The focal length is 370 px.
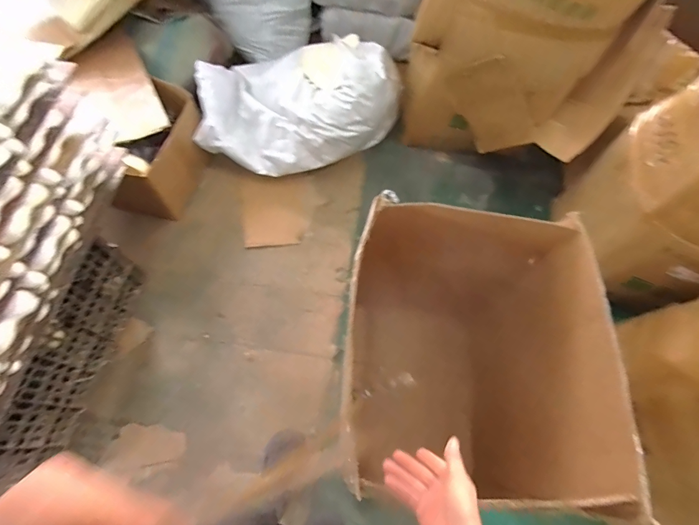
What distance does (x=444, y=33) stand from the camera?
1.422 m

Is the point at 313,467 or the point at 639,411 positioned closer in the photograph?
the point at 639,411

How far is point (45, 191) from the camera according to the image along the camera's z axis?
2.982 ft

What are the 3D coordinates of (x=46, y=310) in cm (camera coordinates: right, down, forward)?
(-81.1, 12.8, 100.3)

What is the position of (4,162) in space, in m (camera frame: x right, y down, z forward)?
(-0.717, -0.207, 0.777)

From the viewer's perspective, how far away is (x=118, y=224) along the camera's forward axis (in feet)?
5.113

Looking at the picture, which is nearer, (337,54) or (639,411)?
(639,411)

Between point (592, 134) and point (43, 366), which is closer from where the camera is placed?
point (43, 366)

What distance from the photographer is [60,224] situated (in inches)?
38.49

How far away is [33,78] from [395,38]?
1.882 meters

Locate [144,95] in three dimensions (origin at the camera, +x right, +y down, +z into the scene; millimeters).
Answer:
(-853, -695, 1561)

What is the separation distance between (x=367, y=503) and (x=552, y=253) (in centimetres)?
100.3

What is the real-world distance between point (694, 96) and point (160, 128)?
1.844 metres

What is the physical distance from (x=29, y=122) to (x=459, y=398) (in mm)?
1473

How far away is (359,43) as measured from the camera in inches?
63.74

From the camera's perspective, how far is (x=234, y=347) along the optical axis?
149.4 cm

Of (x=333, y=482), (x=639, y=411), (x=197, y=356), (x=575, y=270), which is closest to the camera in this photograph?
(x=575, y=270)

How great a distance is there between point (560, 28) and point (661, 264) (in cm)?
86.8

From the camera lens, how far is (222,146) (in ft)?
5.511

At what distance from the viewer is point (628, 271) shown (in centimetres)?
135.2

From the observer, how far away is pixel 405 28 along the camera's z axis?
6.850 feet

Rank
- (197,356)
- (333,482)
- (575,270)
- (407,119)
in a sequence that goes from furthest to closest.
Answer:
(407,119)
(197,356)
(333,482)
(575,270)

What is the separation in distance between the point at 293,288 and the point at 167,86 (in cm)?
101.7
